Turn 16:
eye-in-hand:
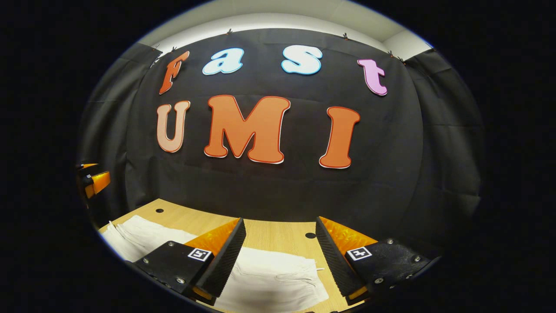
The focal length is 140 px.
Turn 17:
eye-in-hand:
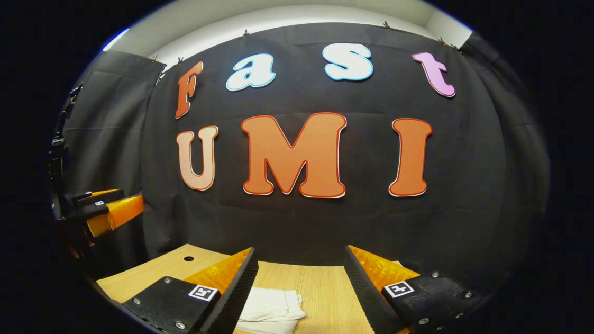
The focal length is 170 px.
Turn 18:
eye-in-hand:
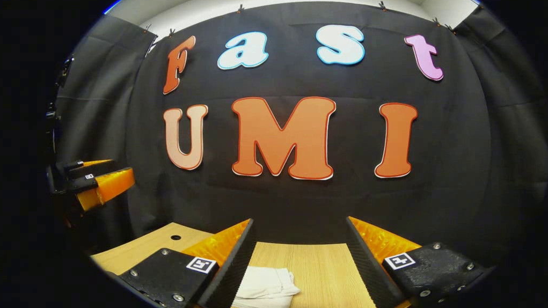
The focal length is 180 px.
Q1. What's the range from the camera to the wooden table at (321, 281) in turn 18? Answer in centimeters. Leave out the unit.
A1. 39.5

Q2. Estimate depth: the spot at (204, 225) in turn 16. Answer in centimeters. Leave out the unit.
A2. 61.3

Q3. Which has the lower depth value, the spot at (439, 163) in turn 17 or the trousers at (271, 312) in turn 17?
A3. trousers at (271, 312) in turn 17

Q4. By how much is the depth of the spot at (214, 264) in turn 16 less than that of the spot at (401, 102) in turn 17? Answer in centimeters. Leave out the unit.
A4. 42.8

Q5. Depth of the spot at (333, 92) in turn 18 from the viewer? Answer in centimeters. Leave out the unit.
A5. 53.4

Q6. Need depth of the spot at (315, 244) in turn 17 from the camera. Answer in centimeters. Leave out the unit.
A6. 57.4

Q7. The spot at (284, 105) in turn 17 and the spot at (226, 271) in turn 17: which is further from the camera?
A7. spot at (284, 105) in turn 17

